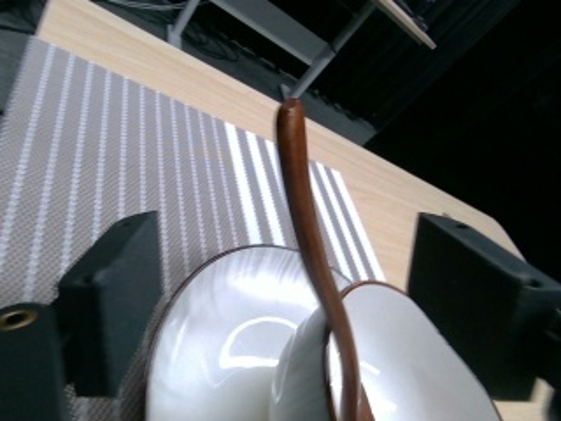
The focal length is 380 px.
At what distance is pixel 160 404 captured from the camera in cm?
14.6

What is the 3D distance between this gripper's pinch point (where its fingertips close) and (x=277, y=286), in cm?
11.3

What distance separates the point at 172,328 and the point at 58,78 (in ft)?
0.603

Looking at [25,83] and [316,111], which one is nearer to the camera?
[25,83]

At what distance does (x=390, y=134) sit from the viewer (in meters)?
1.755

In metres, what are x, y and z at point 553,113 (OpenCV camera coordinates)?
(1.038, -0.372, 1.525)

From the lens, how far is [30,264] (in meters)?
0.159

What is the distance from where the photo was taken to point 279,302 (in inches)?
8.71

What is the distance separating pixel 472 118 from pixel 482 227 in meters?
1.147

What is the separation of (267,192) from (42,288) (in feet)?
0.616

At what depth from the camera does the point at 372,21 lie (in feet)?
7.451

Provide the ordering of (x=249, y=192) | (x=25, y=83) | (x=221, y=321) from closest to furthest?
1. (x=221, y=321)
2. (x=25, y=83)
3. (x=249, y=192)

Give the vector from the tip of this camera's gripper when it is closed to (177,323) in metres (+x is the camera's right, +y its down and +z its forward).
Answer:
(-0.047, 0.043, 0.054)

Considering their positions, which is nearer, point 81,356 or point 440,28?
point 81,356

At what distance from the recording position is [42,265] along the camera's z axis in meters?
0.162

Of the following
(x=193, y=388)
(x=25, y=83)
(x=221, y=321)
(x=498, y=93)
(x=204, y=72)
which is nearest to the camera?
(x=193, y=388)

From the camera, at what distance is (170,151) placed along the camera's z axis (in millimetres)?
265

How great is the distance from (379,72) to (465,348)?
2702 mm

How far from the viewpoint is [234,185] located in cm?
28.9

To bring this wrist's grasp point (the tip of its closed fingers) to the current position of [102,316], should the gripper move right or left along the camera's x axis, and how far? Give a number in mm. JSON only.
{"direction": "left", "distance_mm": 31}

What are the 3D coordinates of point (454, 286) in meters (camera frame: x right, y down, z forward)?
(0.038, 0.017, 0.086)

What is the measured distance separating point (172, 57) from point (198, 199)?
0.555ft

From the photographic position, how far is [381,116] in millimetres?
2835

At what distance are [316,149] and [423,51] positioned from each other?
2.380 metres

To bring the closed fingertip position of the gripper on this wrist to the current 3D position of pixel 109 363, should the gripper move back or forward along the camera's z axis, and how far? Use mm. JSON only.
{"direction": "back", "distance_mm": 50}

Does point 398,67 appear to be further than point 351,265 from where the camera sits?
Yes

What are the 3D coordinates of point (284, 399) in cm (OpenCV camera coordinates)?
(0.1, 7.1, 14.2)
